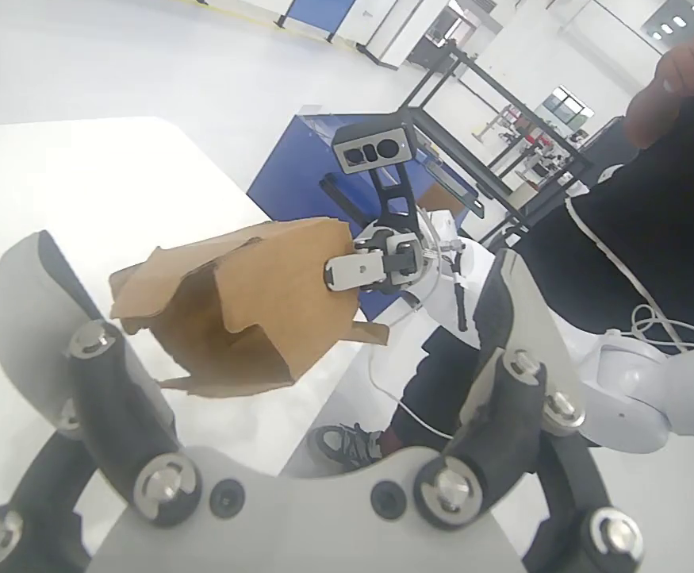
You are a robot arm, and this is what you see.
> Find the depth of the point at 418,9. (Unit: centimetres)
514.0 centimetres
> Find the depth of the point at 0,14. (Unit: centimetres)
149.7 centimetres
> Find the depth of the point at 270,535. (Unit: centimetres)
5.9 centimetres
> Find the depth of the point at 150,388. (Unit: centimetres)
7.6 centimetres
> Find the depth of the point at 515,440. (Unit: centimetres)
7.6 centimetres
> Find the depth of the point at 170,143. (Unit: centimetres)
66.2 centimetres
